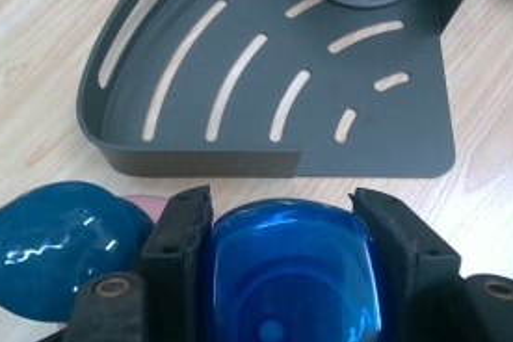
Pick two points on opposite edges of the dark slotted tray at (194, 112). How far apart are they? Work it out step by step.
Real size ≈ 22.5 cm
Opposite edges: (82, 80), (443, 80)
Size in the image = 443 − 82 = 361 px
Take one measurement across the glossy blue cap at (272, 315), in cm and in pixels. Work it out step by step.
Real size ≈ 3.6 cm
Opposite edges: (205, 315), (387, 315)
Size in the image = 387 − 205 = 182 px
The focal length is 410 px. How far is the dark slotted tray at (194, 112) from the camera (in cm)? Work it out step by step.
Depth = focal length × real size ÷ size in the image = 410 × 22.5 ÷ 361 = 25.6 cm
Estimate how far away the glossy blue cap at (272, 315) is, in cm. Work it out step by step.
Depth = focal length × real size ÷ size in the image = 410 × 3.6 ÷ 182 = 8.1 cm
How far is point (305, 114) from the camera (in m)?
0.260
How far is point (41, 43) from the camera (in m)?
0.280
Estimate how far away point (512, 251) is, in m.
0.235
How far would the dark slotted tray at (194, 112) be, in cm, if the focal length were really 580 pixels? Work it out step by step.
Depth = focal length × real size ÷ size in the image = 580 × 22.5 ÷ 361 = 36.1 cm
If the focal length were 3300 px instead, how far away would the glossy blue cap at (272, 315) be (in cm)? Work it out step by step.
Depth = focal length × real size ÷ size in the image = 3300 × 3.6 ÷ 182 = 65.3 cm
